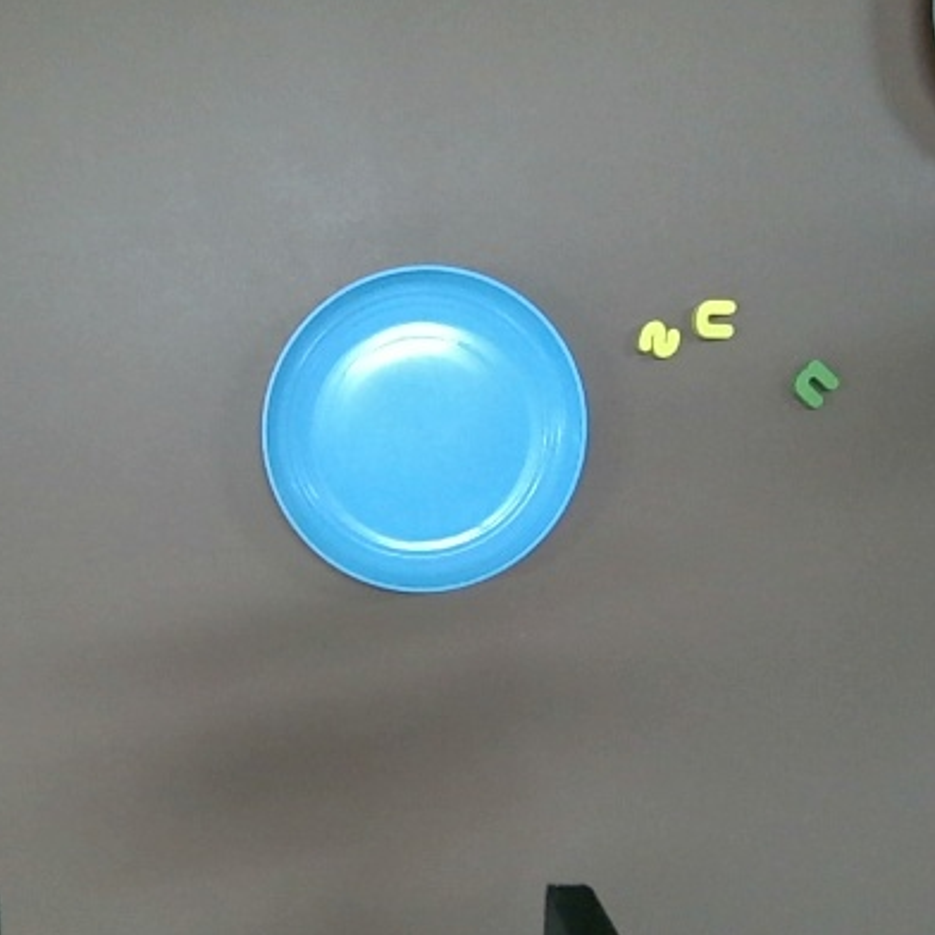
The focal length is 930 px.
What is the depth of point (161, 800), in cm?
62.9
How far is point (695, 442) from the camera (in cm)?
59.1
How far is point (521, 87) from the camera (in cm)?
55.2
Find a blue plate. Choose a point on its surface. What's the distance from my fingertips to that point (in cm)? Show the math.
Where the fingertips would meet: at (276, 903), depth ≈ 16.4 cm
Blue plate: at (425, 428), depth ≈ 58.1 cm
Ahead = object depth − fingertip depth = 58.1 − 16.4 = 41.7 cm
Right of the fingertips ≈ 6.8 cm
Down from the fingertips ≈ -14.1 cm
Distance = √(ahead² + right² + down²) = √(41.7² + 6.8² + (-14.1)²) = 44.5 cm
